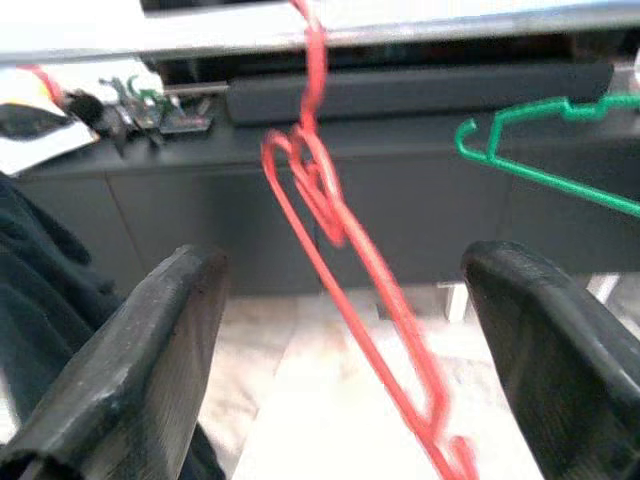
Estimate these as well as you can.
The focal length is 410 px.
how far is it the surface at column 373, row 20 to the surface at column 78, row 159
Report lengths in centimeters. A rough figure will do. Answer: 77cm
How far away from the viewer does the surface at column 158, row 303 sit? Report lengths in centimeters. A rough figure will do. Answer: It's 7cm away.
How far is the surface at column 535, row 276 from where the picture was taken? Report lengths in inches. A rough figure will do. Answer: It's roughly 3in from the lens.
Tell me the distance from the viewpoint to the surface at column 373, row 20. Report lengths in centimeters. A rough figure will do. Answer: Roughly 23cm from the viewpoint.
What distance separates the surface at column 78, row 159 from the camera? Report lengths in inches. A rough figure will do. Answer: Close to 31in.
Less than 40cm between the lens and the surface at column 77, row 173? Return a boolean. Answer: false
